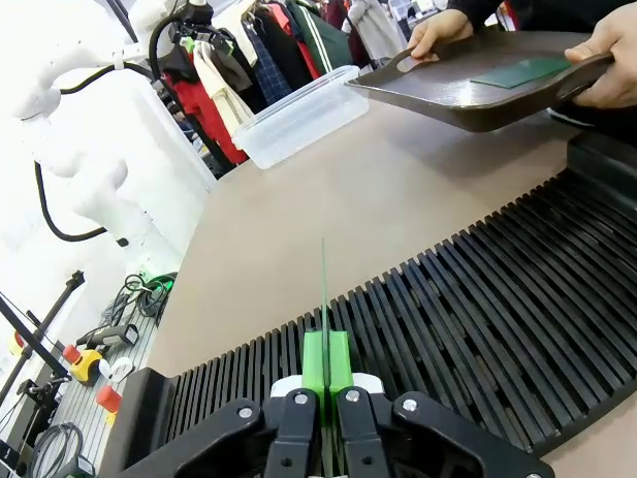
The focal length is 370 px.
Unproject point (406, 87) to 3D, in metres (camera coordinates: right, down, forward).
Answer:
(0.130, -0.227, 0.515)

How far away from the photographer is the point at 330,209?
493mm

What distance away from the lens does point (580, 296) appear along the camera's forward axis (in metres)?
0.18

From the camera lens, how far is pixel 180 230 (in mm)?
2096

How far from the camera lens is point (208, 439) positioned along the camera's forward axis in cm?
9.1

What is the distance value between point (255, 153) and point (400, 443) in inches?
30.83

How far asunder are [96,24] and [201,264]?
1.93m

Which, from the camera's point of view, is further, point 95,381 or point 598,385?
point 95,381

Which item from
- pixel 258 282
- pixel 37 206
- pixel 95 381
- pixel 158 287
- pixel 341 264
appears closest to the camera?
pixel 341 264

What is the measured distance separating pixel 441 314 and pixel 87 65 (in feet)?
3.39

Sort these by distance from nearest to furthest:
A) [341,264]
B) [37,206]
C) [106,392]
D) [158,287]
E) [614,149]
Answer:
[614,149]
[341,264]
[106,392]
[158,287]
[37,206]

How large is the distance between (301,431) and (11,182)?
2.60m

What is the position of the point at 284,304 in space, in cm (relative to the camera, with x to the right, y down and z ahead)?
(-3.4, 6.5, 36.7)

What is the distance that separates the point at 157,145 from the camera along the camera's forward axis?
6.132 ft

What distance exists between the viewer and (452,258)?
0.28 m

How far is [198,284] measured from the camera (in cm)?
52.9

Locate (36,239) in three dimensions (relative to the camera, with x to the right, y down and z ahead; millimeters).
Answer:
(-1854, -16, 1961)

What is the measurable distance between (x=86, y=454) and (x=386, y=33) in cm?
338.2

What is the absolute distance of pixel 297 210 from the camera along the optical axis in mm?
549

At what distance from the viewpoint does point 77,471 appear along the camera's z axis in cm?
45.4

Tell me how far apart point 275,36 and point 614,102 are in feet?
5.93

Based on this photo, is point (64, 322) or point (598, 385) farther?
point (64, 322)

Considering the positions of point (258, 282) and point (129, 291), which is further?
point (129, 291)
